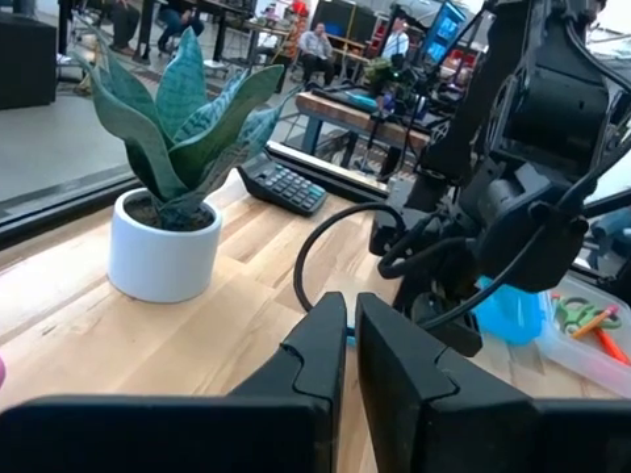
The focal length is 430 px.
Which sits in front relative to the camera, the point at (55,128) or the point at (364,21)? point at (55,128)
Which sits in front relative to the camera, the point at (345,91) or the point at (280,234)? point at (280,234)
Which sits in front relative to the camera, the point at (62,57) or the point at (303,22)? point at (62,57)
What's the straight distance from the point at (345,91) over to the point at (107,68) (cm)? 191
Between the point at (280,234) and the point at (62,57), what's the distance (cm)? 403
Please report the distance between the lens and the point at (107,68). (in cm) 30
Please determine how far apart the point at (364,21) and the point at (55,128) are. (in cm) 282
